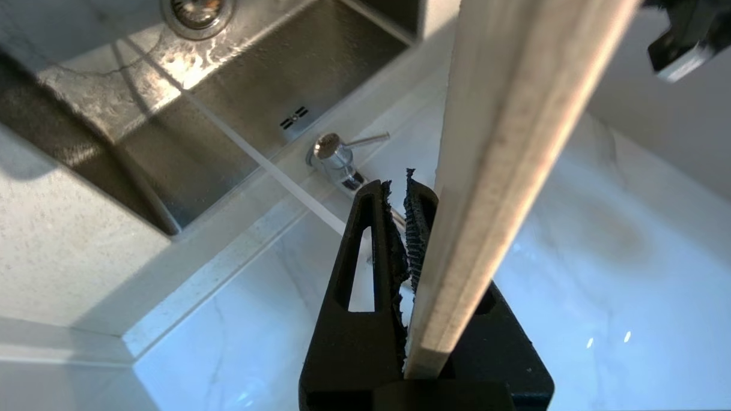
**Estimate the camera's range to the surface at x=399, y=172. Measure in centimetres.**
68.7 cm.

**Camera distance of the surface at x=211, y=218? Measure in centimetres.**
58.2 cm.

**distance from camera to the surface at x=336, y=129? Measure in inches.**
26.7 in.

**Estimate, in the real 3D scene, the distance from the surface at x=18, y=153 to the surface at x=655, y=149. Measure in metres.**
0.971 m.

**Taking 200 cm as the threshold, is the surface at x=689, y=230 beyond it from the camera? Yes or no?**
No.

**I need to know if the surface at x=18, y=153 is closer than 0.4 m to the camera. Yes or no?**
Yes.

